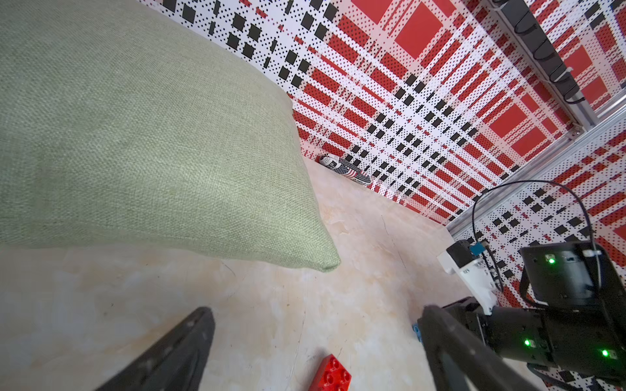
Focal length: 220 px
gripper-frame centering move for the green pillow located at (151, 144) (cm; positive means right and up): [-12.4, 4.4]
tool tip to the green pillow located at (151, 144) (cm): 16.6
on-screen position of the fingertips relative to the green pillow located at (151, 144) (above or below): below
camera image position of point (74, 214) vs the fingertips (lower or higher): higher
